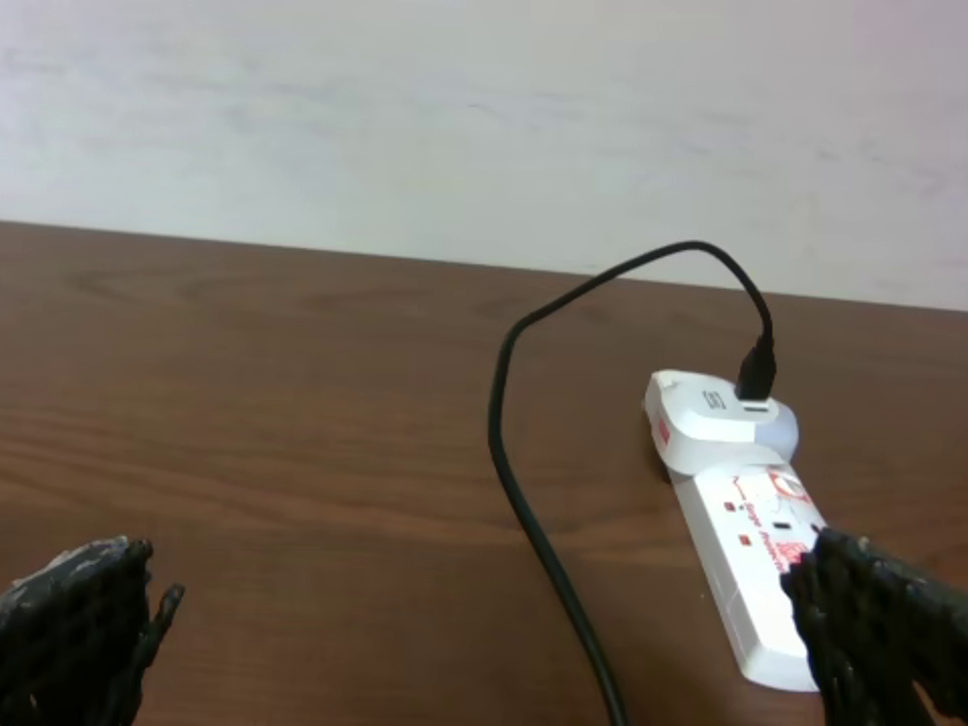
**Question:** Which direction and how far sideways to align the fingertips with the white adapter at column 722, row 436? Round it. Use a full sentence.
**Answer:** For the fingers to line up with the white adapter at column 722, row 436, the hand should shift 13 centimeters to the right.

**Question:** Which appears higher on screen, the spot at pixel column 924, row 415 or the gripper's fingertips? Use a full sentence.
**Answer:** In the image, the spot at pixel column 924, row 415 appears higher than the gripper's fingertips.

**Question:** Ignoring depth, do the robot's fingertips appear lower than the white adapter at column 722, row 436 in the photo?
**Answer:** Yes.

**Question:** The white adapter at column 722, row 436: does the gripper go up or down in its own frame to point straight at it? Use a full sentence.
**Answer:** To aim directly at the white adapter at column 722, row 436, the end effector must shift, in its own frame, down.

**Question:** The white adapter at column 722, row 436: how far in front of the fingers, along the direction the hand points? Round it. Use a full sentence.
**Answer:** Moving straight along its axis, the tool tip reaches the level of the white adapter at column 722, row 436 after 21 centimeters.

